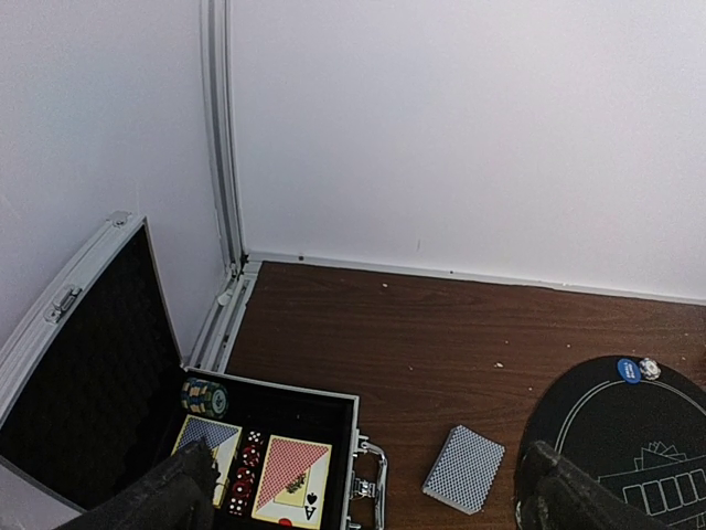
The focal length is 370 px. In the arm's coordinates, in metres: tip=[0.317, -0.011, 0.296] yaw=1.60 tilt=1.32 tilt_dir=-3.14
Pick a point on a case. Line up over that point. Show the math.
Case: at (94, 370)
Where the gripper would land: below the picture
Gap right in the picture ~ -0.196 m
Gap up in the picture ~ 0.091 m
Picture right, in the arm's axes = (cos(yaw), sin(yaw)) = (cos(1.60), sin(1.60)) = (-0.029, 1.000)
Picture up, in the arm's axes = (-sin(yaw), cos(yaw)) = (-1.000, -0.029)
Move = gap right * picture right + gap up * picture up = -0.196 * (-0.029, 1.000) + 0.091 * (-1.000, -0.029) = (-0.085, -0.199) m
New position = tip + move = (0.317, -0.011) + (-0.085, -0.199) = (0.232, -0.210) m
Distance to move = sqrt((-0.085)**2 + (-0.199)**2) = 0.216 m
Lined up to begin with (within 0.02 m)? 0.216 >= 0.02, so no
